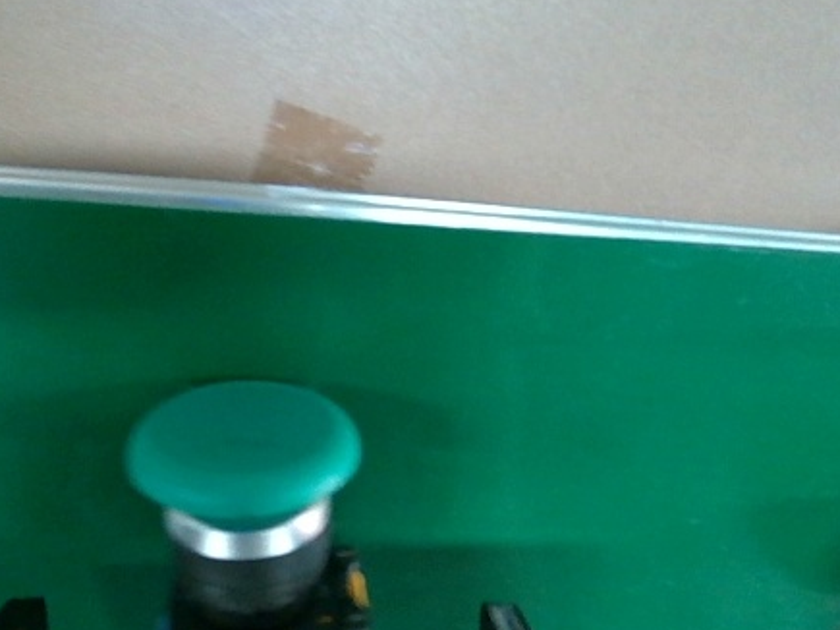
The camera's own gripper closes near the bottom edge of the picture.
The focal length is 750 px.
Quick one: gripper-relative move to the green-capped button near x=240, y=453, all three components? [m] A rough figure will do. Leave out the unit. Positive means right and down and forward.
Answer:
[0.00, -0.04, -0.02]
